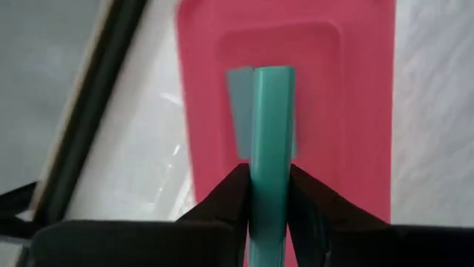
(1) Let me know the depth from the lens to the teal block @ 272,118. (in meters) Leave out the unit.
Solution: 0.084
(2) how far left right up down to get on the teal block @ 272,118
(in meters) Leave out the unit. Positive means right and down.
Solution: (+0.002, -0.032)
